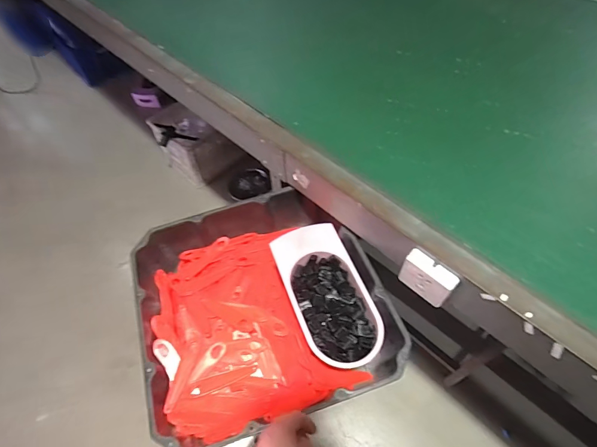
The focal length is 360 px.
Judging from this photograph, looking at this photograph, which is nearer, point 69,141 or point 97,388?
point 97,388

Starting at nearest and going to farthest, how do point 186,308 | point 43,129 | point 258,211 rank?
point 186,308 < point 258,211 < point 43,129

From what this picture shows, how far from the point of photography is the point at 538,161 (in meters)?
0.67

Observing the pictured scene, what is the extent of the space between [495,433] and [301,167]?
1008 mm

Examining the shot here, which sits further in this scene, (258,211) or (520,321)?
(258,211)

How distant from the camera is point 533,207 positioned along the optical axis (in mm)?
612

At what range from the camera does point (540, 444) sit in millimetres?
1041

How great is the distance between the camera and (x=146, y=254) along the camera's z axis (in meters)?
0.74

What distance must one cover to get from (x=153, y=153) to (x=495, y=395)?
1.59 m

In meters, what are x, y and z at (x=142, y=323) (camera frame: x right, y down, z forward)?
(-0.277, 0.178, 0.642)

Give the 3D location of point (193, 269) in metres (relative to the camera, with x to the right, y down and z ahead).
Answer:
(-0.225, 0.099, 0.774)

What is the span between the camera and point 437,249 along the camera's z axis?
57.6 centimetres

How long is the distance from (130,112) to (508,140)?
5.876 feet

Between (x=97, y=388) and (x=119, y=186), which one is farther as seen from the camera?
(x=119, y=186)

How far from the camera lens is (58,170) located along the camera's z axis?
4.728ft

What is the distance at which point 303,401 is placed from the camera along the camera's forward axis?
0.61 metres

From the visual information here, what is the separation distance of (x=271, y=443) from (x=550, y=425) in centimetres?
102.6

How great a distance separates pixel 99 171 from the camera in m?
1.48

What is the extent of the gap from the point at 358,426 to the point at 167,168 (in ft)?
4.05

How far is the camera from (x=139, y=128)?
175.3cm

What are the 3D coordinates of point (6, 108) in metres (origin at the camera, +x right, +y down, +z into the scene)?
(-1.445, -0.569, 1.785)

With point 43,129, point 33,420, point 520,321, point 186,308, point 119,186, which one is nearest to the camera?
point 520,321

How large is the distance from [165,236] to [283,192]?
0.885 feet
